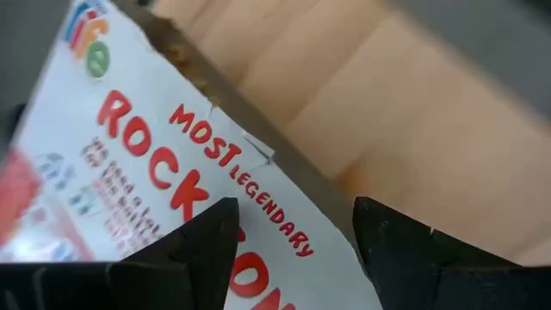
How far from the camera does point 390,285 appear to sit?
0.080m

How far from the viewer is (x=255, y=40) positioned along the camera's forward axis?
194mm

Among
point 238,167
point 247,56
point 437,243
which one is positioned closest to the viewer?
point 437,243

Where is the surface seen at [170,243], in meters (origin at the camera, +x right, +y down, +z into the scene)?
(-0.025, 0.021, 0.068)

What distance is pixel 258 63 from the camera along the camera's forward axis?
0.192 metres

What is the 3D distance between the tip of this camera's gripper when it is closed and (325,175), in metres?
0.065

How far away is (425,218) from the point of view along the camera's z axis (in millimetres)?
154

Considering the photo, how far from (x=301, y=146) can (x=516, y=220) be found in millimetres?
118

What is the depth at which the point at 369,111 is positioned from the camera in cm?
16.7

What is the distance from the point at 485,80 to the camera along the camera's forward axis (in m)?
0.150

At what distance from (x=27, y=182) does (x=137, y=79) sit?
0.103m

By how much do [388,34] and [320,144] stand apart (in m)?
0.077

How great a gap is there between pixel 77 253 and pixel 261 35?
0.563ft

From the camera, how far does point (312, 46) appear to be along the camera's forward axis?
18.1 cm

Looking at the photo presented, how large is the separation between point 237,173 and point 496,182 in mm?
135

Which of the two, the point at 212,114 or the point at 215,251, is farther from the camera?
the point at 212,114

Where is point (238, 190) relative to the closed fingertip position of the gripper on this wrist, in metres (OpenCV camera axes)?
(-0.024, -0.005, 0.002)

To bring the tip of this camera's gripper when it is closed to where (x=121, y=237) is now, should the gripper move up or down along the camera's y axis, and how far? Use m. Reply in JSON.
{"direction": "down", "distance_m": 0.021}

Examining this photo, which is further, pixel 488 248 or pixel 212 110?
pixel 488 248

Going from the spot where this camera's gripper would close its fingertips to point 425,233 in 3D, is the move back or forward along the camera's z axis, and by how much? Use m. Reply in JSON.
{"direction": "back", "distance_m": 0.037}

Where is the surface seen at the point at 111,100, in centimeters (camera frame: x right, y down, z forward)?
(-7.8, -2.7, 13.5)

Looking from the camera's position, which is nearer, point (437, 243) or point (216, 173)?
point (437, 243)

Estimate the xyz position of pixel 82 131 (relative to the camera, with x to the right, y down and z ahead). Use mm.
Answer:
(-99, -13, 144)

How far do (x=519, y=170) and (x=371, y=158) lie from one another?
2.84 inches

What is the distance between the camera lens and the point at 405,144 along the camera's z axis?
160 mm

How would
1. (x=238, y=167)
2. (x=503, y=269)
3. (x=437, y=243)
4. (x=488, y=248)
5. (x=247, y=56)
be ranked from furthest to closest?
(x=247, y=56) > (x=488, y=248) > (x=238, y=167) > (x=437, y=243) > (x=503, y=269)

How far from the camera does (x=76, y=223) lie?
150 mm
